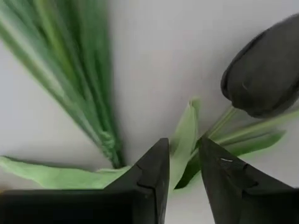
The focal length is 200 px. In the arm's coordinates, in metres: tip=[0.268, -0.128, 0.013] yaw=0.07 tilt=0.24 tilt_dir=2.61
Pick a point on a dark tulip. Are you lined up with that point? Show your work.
Dark tulip: at (274, 65)
Where the gripper would land: (186, 141)
Gap right in the picture ≈ 0.037 m
Gap up in the picture ≈ 0.043 m
Picture right, in the arm's axes = (cos(yaw), sin(yaw)) = (cos(0.07), sin(0.07)) = (0.998, 0.070)
Picture up, in the arm's axes = (-sin(yaw), cos(yaw)) = (-0.070, 0.998)
Move = gap right · picture right + gap up · picture up = 0.037 · (0.998, 0.070) + 0.043 · (-0.070, 0.998) = (0.034, 0.046) m
New position = tip + move = (0.268, -0.128) + (0.034, 0.046) = (0.302, -0.082) m
Length of the move = √(0.034² + 0.046²) = 0.057 m
Lined up (within 0.02 m)? 0.057 ≥ 0.02, so no
